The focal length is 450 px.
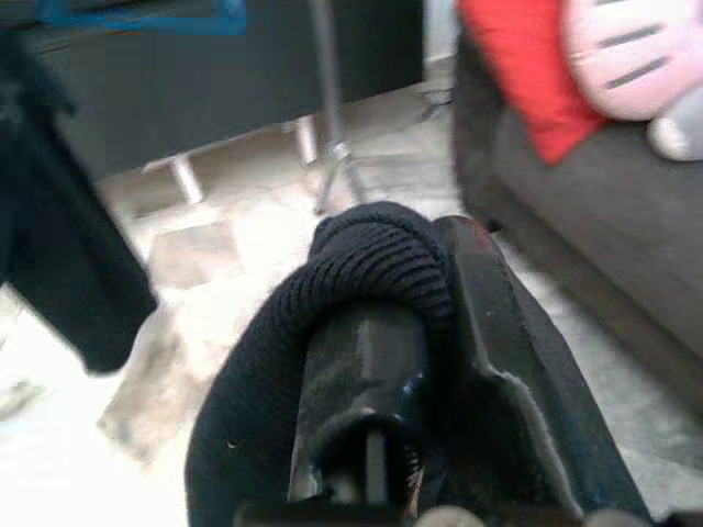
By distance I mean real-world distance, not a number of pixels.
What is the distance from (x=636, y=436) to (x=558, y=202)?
0.431 meters

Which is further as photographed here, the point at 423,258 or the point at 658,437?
the point at 658,437

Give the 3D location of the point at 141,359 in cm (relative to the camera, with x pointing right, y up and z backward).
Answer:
(-47.0, -22.6, -98.3)

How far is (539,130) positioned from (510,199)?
0.205m

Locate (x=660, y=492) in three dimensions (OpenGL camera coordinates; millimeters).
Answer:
(495, -377, -713)

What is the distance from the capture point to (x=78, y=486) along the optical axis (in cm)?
81.1

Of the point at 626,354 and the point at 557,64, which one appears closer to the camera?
the point at 557,64

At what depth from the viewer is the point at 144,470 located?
2.680ft

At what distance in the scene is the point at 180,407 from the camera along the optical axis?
2.933 ft

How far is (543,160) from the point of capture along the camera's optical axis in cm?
77.1

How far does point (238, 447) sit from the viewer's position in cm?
8.1

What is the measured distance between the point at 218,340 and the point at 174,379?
119 millimetres

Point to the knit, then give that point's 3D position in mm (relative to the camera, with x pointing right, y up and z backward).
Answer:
(374, 264), at (3, -1, -61)

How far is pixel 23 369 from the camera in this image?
100.2cm

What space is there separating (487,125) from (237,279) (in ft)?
2.242

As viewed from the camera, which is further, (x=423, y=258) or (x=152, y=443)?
(x=152, y=443)

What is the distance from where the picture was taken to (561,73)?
678mm

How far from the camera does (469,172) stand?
3.375 feet
